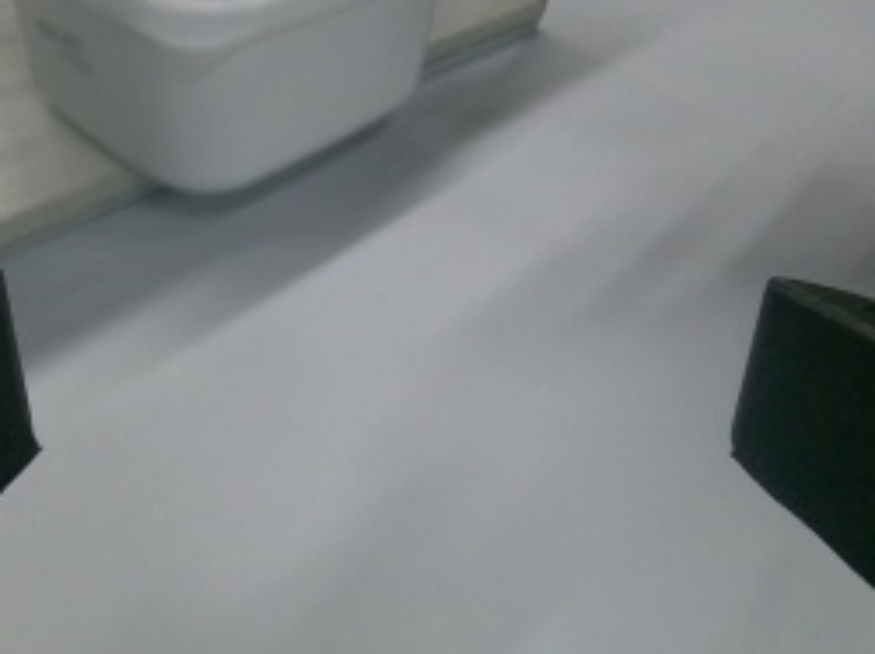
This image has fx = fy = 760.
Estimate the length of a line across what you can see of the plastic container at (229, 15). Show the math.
Actual size ≈ 12.6 cm
Edge pixels: (26, 47), (421, 47)
Size in the image = 421 − 26 = 395 px
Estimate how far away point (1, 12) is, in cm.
30.8
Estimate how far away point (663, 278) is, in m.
0.252
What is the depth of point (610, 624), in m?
0.168
